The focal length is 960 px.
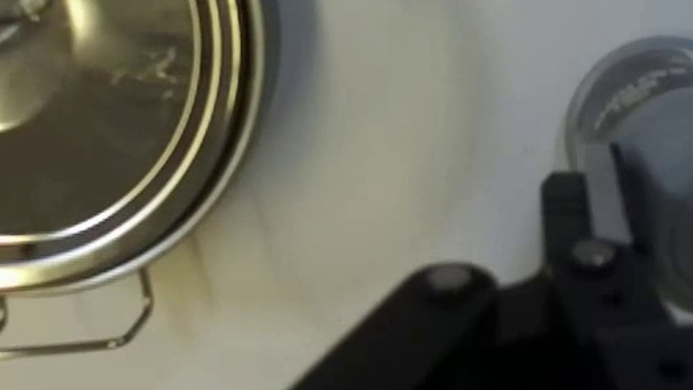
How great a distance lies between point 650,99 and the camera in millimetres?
178

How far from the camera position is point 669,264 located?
15.9cm

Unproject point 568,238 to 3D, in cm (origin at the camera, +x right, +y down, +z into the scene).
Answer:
(3.1, 0.6, 13.2)

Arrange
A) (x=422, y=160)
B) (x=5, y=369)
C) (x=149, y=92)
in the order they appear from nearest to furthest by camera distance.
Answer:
(x=149, y=92) → (x=422, y=160) → (x=5, y=369)

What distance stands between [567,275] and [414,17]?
0.111 metres

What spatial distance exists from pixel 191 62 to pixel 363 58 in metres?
0.045

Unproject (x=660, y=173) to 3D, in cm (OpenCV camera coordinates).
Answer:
(5.3, -0.3, 15.9)

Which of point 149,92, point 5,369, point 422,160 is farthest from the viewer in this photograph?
point 5,369

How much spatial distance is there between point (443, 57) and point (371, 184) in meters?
0.035

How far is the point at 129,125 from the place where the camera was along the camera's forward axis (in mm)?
202

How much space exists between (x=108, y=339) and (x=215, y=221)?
0.132 feet

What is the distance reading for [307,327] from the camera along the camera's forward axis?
0.797 feet

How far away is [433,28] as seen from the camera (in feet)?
0.717

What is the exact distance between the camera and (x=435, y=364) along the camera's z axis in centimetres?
10.7

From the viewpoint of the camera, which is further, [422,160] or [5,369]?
[5,369]

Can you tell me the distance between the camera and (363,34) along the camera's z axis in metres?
0.222

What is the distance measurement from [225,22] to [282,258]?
69mm

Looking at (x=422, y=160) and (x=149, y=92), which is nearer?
(x=149, y=92)

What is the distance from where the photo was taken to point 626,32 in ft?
0.685

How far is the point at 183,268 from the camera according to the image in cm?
24.6

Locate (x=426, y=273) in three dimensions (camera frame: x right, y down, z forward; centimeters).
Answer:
(1.0, 1.0, 12.0)

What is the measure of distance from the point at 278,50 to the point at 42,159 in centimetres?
5.3
